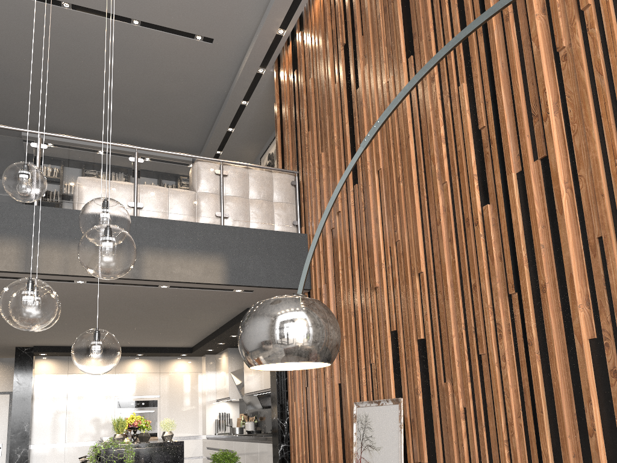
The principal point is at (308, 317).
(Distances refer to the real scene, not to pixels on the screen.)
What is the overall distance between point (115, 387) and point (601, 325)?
8.09 metres

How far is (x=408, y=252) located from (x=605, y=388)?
177 centimetres

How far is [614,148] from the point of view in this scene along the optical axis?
7.76 feet

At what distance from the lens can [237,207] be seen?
17.6ft

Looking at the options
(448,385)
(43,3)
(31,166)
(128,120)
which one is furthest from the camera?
(128,120)

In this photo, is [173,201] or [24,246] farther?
[173,201]

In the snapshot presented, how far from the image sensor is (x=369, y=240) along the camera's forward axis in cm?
436

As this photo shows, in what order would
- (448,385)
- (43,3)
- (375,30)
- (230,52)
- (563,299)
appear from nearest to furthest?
(563,299)
(448,385)
(375,30)
(43,3)
(230,52)

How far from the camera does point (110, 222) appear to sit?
8.14ft

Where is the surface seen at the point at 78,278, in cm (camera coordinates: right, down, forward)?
(-203, -35, 465)

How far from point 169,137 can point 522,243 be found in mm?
7168

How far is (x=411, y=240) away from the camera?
12.4 ft

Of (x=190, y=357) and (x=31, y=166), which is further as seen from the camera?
(x=190, y=357)

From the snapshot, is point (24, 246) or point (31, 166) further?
point (24, 246)

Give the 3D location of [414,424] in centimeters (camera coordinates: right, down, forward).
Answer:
(74, 75, 371)

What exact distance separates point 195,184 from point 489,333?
3.40m

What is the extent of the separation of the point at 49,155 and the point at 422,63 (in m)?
3.31

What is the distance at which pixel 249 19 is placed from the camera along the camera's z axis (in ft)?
20.3

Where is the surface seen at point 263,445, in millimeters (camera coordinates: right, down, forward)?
(-548, 1538, 6349)

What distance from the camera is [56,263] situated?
178 inches

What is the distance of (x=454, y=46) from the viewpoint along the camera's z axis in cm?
136

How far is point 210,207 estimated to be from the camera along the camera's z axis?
5260 mm

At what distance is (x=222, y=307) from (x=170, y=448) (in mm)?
1730
